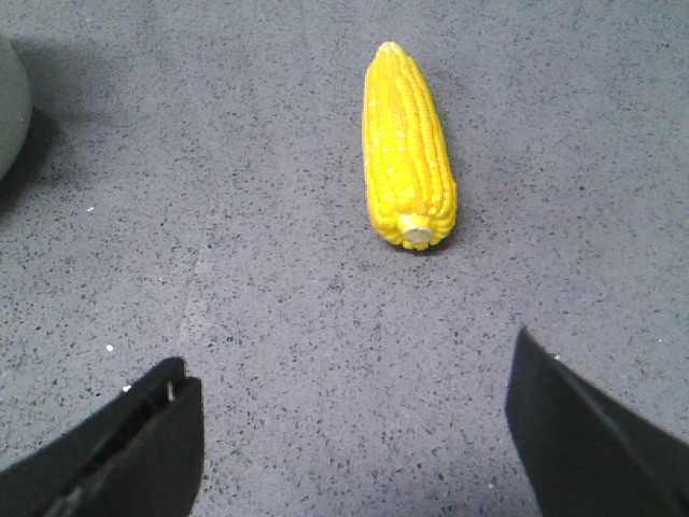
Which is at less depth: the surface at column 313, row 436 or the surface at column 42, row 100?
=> The surface at column 313, row 436 is the nearer one.
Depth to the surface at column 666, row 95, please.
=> Depth: 384 millimeters.
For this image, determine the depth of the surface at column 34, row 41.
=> 475 millimeters or so.
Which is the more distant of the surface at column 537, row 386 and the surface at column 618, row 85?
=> Farther: the surface at column 618, row 85
